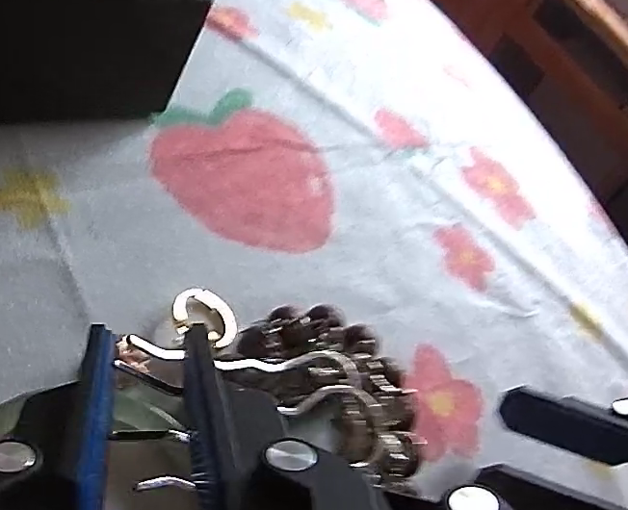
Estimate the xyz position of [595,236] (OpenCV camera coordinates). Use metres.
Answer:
(0.189, -0.008, 0.361)

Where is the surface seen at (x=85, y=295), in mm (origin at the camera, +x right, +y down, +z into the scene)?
(-65, 13, 161)

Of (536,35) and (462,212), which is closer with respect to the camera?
(462,212)

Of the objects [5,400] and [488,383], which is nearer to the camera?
[5,400]

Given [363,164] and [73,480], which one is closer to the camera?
[73,480]

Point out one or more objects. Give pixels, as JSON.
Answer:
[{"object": "wavy silver hairpin", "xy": [248, 371]}]

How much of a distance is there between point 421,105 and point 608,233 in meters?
0.17

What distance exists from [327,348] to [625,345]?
22.8 cm

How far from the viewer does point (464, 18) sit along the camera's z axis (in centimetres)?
134.7

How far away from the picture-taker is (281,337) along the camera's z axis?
6.75 inches

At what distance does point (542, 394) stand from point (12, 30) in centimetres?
20.9

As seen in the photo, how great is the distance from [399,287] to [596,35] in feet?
4.03

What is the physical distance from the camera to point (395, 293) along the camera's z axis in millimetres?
230

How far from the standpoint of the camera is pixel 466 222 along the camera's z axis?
11.24 inches

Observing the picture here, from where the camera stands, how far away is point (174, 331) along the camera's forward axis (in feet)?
0.56

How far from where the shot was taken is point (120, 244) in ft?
0.58

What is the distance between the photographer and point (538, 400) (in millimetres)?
193

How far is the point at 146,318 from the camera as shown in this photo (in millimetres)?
168
